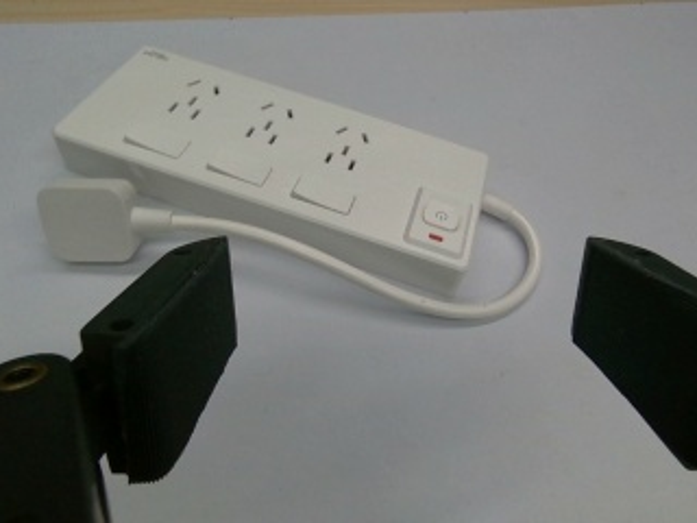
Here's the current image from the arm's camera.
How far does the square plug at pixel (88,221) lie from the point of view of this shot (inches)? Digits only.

8.2

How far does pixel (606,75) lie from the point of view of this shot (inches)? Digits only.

14.5

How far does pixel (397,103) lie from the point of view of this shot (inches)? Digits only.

12.4

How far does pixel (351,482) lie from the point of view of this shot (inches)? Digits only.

7.2

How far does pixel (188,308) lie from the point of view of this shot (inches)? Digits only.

3.3

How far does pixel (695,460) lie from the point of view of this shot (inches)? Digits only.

2.8

